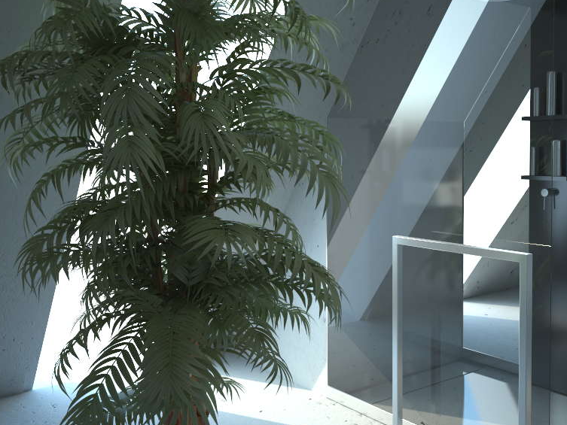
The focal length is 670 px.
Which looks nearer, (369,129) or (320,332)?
(369,129)

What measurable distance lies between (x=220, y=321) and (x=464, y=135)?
50.5 inches

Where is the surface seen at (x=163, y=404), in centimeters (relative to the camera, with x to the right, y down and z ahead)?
(-24, 39, 141)

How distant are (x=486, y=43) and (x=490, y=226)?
0.67 m

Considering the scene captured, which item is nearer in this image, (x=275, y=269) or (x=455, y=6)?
(x=275, y=269)

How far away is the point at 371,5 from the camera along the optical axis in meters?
2.84

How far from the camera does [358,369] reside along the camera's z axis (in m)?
3.09

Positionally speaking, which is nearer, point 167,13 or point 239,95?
point 167,13

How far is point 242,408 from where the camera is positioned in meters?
3.19

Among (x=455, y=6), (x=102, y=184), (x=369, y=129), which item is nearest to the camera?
(x=102, y=184)

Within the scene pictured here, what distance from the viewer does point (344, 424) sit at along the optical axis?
9.75ft

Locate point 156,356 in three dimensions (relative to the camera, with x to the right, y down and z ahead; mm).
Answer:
(-268, 304, 1446)

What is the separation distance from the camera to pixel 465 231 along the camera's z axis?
2516mm

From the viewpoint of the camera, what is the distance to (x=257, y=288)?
1.65m

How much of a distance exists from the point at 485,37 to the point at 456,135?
1.23ft

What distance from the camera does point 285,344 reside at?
3567mm

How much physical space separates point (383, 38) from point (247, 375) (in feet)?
6.31

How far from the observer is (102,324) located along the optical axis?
183 cm

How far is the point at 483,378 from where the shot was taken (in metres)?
2.50

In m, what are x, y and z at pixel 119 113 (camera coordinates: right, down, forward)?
(-0.35, -0.21, 1.45)

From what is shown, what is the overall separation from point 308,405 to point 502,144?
1587mm

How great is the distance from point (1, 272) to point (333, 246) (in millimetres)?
1452

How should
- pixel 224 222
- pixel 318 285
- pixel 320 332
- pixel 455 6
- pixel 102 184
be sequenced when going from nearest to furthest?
pixel 318 285, pixel 224 222, pixel 102 184, pixel 455 6, pixel 320 332
